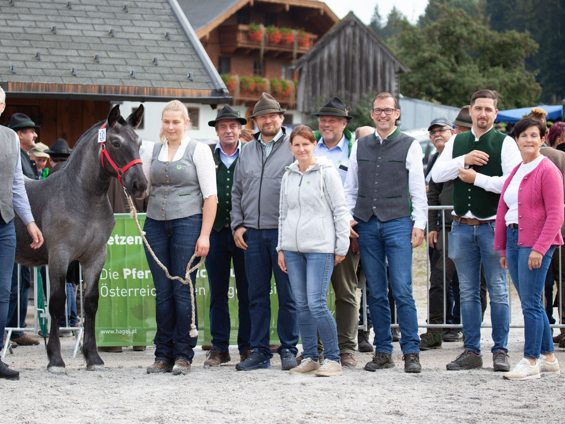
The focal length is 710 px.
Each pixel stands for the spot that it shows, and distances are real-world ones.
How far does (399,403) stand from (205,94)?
7.77 m

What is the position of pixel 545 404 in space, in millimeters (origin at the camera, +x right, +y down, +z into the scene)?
(1763, 1290, 4836)

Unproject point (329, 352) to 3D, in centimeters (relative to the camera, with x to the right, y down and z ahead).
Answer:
(37, 113, 572)

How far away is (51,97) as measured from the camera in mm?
10997

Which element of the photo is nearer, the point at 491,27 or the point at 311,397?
the point at 311,397

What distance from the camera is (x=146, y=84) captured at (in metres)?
11.4

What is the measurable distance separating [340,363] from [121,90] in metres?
6.89

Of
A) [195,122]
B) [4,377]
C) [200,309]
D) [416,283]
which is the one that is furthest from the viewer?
[195,122]

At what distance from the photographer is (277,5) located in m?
36.1

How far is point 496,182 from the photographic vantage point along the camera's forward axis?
5724 mm

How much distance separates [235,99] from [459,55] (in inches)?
535

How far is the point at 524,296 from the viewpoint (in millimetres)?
5580

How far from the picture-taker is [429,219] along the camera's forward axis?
7178mm

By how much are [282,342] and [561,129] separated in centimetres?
374

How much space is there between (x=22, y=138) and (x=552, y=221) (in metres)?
5.92

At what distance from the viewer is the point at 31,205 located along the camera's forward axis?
6.35 metres

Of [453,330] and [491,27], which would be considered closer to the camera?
[453,330]

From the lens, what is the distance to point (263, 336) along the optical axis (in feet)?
19.8

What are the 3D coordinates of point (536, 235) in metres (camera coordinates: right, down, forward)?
(1.93, 0.18, 5.46)

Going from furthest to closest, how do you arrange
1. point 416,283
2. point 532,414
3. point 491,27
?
point 491,27, point 416,283, point 532,414

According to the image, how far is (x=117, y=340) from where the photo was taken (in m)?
6.97

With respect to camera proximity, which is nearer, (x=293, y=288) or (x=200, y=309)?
(x=293, y=288)

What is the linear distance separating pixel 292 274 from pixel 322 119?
5.33 feet
